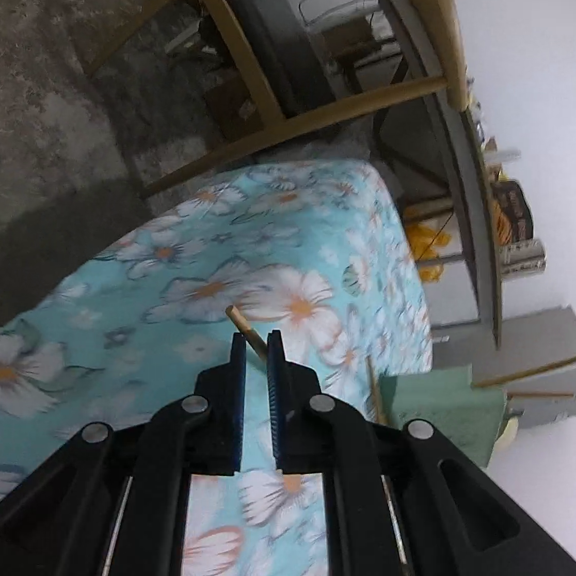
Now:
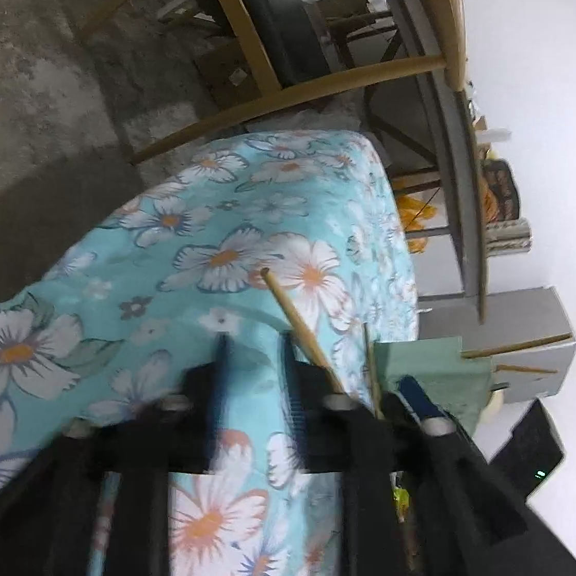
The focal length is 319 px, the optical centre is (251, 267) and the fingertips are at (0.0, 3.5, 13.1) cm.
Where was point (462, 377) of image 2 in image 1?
[474, 407]
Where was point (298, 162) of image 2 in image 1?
[297, 192]
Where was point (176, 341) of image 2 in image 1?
[154, 370]
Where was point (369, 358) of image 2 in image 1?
[374, 392]
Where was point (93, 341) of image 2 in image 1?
[75, 368]
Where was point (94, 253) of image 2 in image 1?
[87, 284]
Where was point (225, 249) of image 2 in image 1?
[213, 281]
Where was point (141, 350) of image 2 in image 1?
[119, 378]
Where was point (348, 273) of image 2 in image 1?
[343, 304]
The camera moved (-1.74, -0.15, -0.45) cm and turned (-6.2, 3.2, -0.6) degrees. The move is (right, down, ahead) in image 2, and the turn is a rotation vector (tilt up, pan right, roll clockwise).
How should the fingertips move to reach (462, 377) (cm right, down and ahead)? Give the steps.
In image 1: (474, 407)
Lens distortion: too large to triangulate
Estimated depth: about 25.7 cm
Right of the camera: about 21.4 cm
Down from the camera: about 11.1 cm
From the fingertips = (right, down, depth) - fingertips = (21.4, 11.1, 25.7) - (0.0, 3.5, 13.1) = (21.4, 7.6, 12.6) cm
Between the fingers? no
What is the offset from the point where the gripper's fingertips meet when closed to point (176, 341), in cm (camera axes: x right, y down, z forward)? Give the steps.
In image 1: (154, 370)
Lens distortion: too large to triangulate
Estimated depth: about 12.8 cm
Right of the camera: about -3.1 cm
Down from the camera: about 3.1 cm
From the fingertips = (right, down, depth) - fingertips = (-3.1, 3.1, 12.8) - (0.0, 3.5, 13.1) = (-3.1, -0.4, -0.3) cm
Between the fingers? maybe
